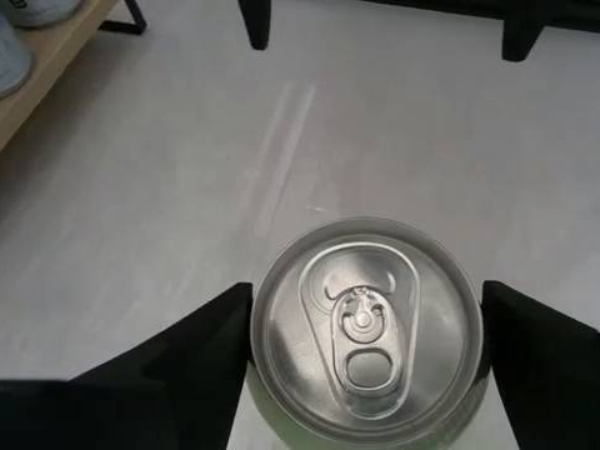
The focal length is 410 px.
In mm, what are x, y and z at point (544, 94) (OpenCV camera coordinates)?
(177, -95, 283)

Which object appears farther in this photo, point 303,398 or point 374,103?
point 374,103

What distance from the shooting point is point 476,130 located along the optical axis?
27.2cm

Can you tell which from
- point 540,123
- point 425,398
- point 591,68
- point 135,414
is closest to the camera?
point 135,414

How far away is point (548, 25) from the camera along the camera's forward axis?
1.045 ft

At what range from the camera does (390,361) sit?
8.6 cm

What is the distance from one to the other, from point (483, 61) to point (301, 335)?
29.5cm

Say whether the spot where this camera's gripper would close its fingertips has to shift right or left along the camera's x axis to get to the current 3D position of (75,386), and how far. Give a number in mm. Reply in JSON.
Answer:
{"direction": "left", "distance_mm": 38}

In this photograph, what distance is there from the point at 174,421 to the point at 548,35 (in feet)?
1.25

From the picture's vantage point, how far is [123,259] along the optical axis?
245 millimetres

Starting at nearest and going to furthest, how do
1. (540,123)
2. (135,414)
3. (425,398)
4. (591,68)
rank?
(135,414)
(425,398)
(540,123)
(591,68)

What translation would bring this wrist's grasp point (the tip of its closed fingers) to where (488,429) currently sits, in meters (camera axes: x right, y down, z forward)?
(0.073, 0.076, 0.075)

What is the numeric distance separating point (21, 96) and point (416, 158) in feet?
0.81

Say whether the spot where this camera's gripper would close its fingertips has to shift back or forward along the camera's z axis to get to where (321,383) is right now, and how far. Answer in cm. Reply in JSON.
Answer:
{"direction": "back", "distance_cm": 2.2}

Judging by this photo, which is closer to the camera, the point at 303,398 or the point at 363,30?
the point at 303,398

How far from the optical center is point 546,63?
0.30 metres

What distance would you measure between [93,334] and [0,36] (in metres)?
0.17

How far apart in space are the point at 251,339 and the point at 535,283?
18.9 cm

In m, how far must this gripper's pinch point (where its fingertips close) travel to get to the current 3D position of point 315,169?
0.17

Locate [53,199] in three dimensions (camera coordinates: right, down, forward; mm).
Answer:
(-161, -17, 270)

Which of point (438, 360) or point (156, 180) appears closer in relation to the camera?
point (438, 360)

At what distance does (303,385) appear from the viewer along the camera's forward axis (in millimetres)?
87

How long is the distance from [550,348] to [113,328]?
216 millimetres

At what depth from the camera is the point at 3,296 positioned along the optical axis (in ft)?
0.78

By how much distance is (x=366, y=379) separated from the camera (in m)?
0.09

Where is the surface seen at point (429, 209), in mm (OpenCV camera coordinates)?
(79, -10, 244)

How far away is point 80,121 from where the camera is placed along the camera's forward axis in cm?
30.3
